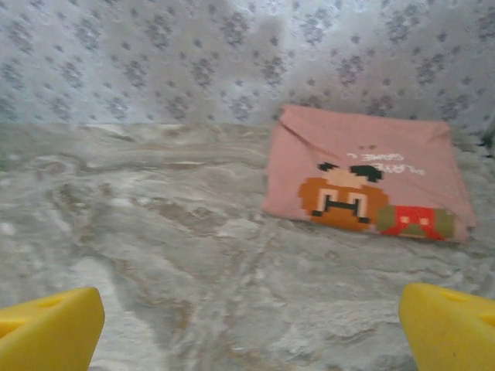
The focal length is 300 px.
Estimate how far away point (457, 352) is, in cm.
7.1
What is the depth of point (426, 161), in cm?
41.0
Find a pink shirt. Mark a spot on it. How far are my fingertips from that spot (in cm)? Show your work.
Where the fingertips would meet: pixel (251, 300), depth ≈ 9.3 cm
Pink shirt: pixel (363, 174), depth ≈ 38.4 cm
Ahead = object depth − fingertip depth = 38.4 − 9.3 = 29.1 cm
Right of the fingertips ≈ 14.6 cm
Down from the fingertips ≈ -5.0 cm
Distance = √(ahead² + right² + down²) = √(29.1² + 14.6² + (-5.0)²) = 32.9 cm
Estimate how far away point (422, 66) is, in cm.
44.4
